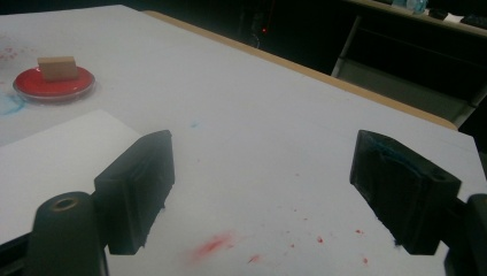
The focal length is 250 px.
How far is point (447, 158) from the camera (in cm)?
33.4
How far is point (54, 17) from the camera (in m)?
0.481
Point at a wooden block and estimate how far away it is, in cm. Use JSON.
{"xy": [58, 67], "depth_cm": 28.3}
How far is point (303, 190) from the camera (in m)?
0.241
